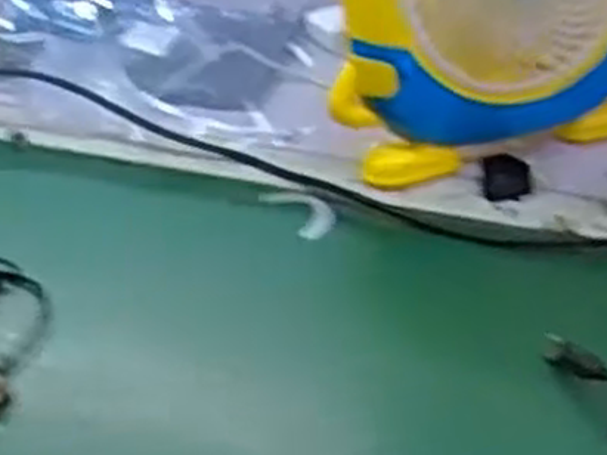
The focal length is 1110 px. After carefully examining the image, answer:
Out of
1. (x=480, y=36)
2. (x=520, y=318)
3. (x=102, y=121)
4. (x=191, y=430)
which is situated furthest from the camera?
(x=102, y=121)

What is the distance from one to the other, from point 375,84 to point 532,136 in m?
0.146

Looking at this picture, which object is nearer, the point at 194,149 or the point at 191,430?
the point at 191,430

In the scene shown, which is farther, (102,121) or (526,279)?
(102,121)

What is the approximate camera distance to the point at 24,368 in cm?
64.1

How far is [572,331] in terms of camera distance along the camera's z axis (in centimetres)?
68.1

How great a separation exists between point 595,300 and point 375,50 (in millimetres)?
218

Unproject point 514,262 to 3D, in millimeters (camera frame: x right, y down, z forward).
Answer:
(136, 22, 712)

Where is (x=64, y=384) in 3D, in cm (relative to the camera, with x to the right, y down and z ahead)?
(-12.8, 8.4, 63.5)

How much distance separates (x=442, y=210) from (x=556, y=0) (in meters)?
0.161

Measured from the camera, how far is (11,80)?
955 millimetres

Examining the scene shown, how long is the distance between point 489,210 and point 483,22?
0.134 meters

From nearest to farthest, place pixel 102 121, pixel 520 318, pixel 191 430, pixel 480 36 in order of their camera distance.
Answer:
1. pixel 191 430
2. pixel 520 318
3. pixel 480 36
4. pixel 102 121

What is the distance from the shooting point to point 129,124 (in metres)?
0.865

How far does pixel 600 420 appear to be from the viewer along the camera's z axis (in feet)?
1.977

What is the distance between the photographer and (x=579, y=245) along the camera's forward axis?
2.344 ft

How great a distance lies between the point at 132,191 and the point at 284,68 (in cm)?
22.0

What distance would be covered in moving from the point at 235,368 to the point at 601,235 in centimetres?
24.9

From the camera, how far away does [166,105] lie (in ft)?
2.895

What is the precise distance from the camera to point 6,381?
623 mm

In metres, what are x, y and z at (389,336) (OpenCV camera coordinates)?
(0.054, 0.067, 0.703)

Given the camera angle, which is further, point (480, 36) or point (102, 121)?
point (102, 121)

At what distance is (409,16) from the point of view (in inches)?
28.72
